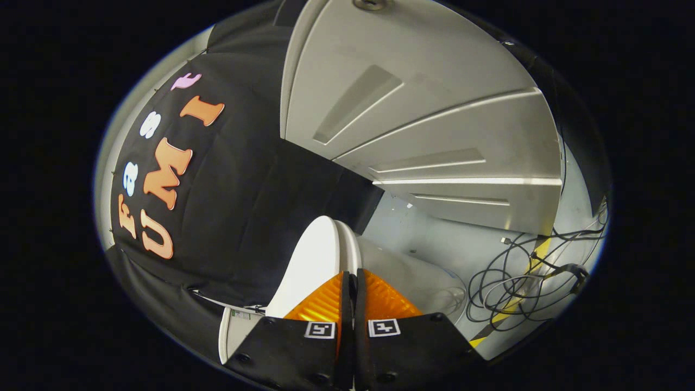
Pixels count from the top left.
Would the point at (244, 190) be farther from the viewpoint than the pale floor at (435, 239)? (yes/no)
yes
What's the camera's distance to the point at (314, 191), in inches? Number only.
39.6
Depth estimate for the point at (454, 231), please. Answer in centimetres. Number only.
53.7
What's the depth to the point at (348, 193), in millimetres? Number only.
1098
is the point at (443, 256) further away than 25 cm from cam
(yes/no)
yes
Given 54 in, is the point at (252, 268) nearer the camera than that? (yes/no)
yes
